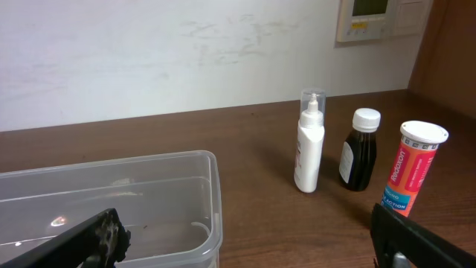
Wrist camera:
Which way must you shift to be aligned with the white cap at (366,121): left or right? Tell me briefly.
My answer: right.

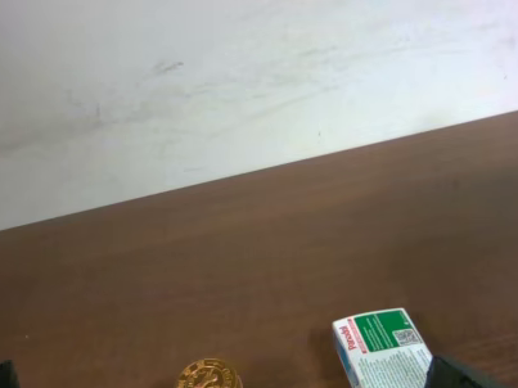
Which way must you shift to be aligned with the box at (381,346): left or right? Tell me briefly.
My answer: right.

